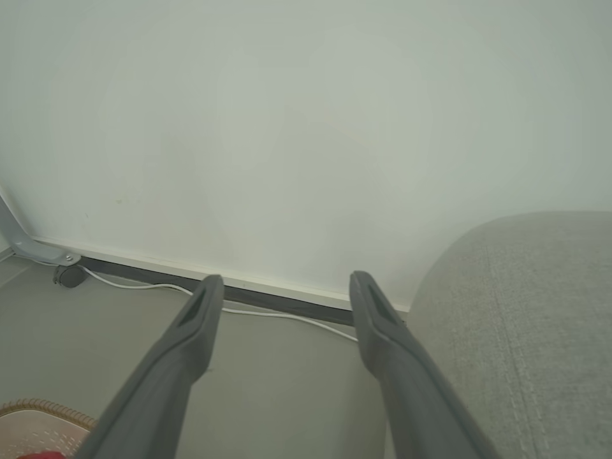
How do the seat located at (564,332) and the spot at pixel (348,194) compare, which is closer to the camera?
The seat located at (564,332).
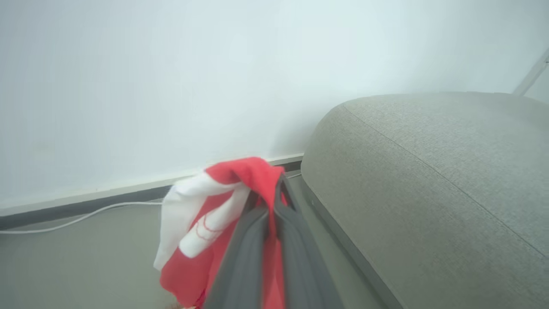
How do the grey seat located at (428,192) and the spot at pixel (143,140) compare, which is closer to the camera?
The grey seat located at (428,192).
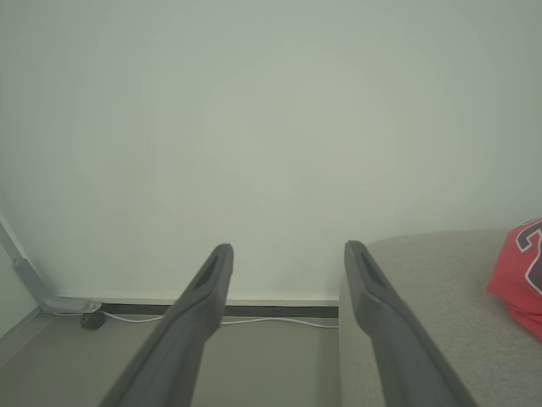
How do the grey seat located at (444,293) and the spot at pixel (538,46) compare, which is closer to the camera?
The grey seat located at (444,293).
